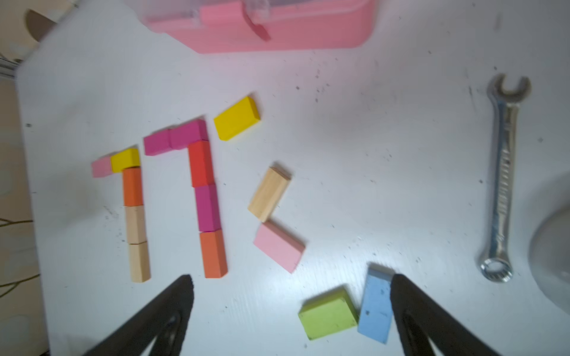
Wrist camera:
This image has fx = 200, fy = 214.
* **depth at the point at (x=140, y=72) (inches):** 13.7
* **the point at (x=372, y=183) depth from viewpoint (inches):** 8.5
* **camera depth of the point at (x=223, y=281) (inches):** 11.2
* **the point at (x=501, y=269) depth (inches):** 6.9
* **lens-to-point at (x=86, y=225) distance (inches):** 15.9
* **the point at (x=319, y=244) range from camera (inches):** 9.3
* **depth of the point at (x=491, y=86) (inches):** 7.1
